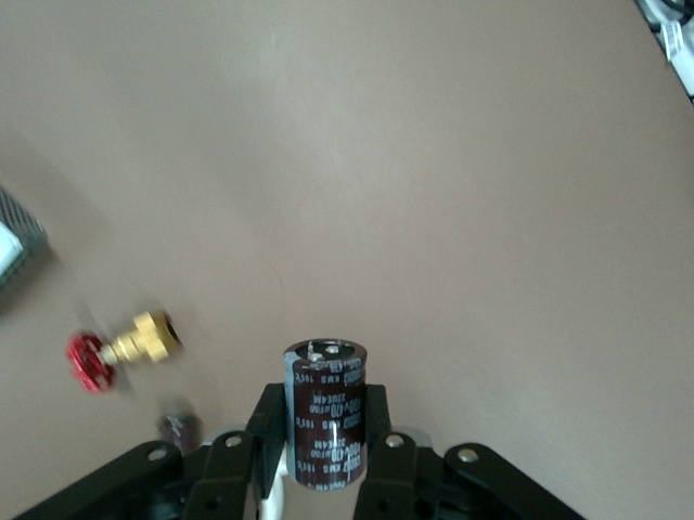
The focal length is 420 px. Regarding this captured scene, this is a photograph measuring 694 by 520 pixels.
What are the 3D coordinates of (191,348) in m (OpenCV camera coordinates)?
(-0.137, 0.072, 0.360)

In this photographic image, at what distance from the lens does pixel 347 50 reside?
33.9 centimetres

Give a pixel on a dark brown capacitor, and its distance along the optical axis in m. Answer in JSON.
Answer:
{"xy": [324, 412], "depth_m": 0.138}

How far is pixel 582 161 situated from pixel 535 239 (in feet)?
0.235

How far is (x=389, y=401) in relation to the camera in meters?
0.350

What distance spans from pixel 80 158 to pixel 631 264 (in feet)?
1.530

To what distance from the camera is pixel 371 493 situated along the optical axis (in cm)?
8.9

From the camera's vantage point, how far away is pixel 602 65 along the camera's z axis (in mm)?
327

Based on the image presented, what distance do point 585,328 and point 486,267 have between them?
0.308ft

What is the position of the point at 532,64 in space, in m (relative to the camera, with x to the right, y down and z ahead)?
(0.145, -0.159, 0.330)

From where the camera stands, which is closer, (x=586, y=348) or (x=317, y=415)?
(x=317, y=415)

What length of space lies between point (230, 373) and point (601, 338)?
0.308 meters

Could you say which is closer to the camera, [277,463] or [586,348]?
[277,463]

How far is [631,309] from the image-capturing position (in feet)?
1.095

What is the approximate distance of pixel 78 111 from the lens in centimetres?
35.7

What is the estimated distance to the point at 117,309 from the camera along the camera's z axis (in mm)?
363

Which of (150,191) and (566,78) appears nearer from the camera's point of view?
(566,78)

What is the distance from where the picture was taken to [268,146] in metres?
0.347
